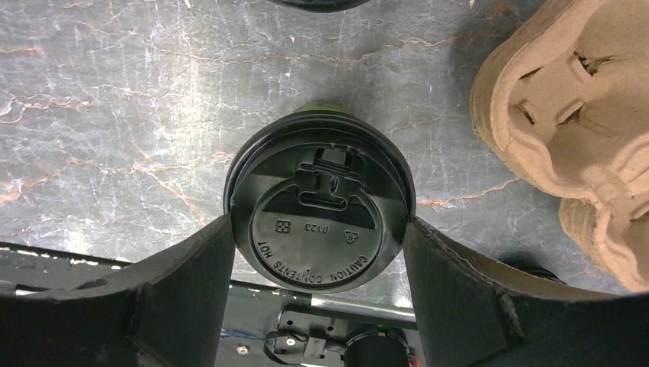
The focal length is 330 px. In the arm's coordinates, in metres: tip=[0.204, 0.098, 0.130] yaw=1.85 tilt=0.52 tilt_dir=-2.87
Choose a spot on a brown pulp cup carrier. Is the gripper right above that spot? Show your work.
Brown pulp cup carrier: at (559, 93)
Where the gripper would land: (319, 221)
Error right in the picture ≈ 0.158 m
Error up in the picture ≈ 0.047 m
Picture right, in the arm's axes = (cos(yaw), sin(yaw)) = (cos(1.85), sin(1.85)) = (-0.276, 0.961)
Picture up, in the arm's axes = (-sin(yaw), cos(yaw)) = (-0.961, -0.276)
Move = error right · picture right + error up · picture up = 0.158 · (-0.276, 0.961) + 0.047 · (-0.961, -0.276) = (-0.089, 0.139) m
Goal = tip + move = (0.204, 0.098) + (-0.089, 0.139) = (0.115, 0.237) m
Length of the move = √((-0.089)² + 0.139²) = 0.165 m
Lined up (within 0.02 m)? 0.165 ≥ 0.02, so no
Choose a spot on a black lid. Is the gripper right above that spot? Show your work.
Black lid: at (318, 196)
Where the gripper would land: (319, 221)
Error right in the picture ≈ 0.000 m
Error up in the picture ≈ 0.015 m
Picture right, in the arm's axes = (cos(yaw), sin(yaw)) = (cos(1.85), sin(1.85)) = (-0.276, 0.961)
Picture up, in the arm's axes = (-sin(yaw), cos(yaw)) = (-0.961, -0.276)
Move = error right · picture right + error up · picture up = 0.000 · (-0.276, 0.961) + 0.015 · (-0.961, -0.276) = (-0.014, -0.004) m
Goal = tip + move = (0.204, 0.098) + (-0.014, -0.004) = (0.190, 0.094) m
Length of the move = √((-0.014)² + (-0.004)²) = 0.015 m
Lined up (within 0.02 m)? 0.015 < 0.02, so yes
